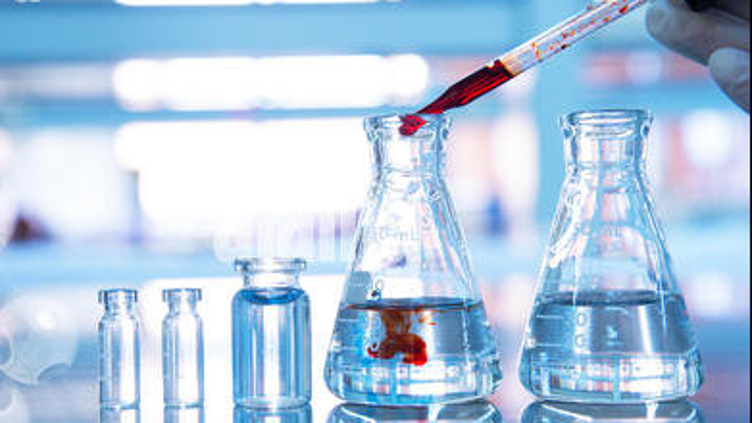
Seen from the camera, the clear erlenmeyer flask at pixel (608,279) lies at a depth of 391 mm.
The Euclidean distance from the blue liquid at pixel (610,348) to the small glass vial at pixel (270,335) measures 98 mm.
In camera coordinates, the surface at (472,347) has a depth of 376 mm.
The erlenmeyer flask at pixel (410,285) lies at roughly 390 mm from the camera.
